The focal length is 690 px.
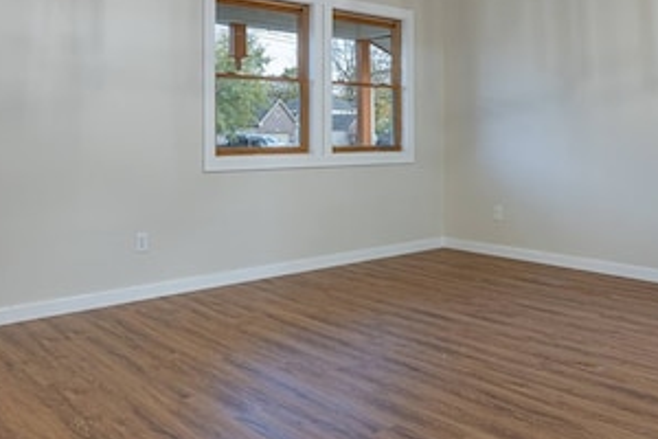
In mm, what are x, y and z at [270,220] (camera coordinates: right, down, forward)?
(-436, -9, 5498)

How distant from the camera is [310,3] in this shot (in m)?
5.51

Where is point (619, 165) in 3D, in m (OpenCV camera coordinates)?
(2.26, -0.41, 5.12)

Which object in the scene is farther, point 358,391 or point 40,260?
point 40,260

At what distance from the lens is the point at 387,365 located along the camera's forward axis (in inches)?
136

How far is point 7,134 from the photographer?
4.31 metres

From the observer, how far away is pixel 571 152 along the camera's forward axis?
5456 mm

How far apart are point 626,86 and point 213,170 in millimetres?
3180

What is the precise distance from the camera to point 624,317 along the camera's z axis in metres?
4.12

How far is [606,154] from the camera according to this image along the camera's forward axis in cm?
520

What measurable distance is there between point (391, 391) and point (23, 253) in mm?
2543

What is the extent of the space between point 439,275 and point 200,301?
183 centimetres

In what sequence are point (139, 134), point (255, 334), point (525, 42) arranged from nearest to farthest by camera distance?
point (255, 334) < point (139, 134) < point (525, 42)

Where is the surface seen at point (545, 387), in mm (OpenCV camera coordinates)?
(967, 738, 3083)

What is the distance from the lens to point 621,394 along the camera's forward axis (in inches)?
117

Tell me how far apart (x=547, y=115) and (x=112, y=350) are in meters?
3.76

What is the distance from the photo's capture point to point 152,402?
3.12 metres

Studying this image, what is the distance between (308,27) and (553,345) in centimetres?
326

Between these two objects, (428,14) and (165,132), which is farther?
(428,14)

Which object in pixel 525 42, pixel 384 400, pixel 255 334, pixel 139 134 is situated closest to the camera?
pixel 384 400

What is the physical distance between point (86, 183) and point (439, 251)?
127 inches

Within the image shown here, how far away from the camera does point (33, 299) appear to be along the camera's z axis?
4507 mm
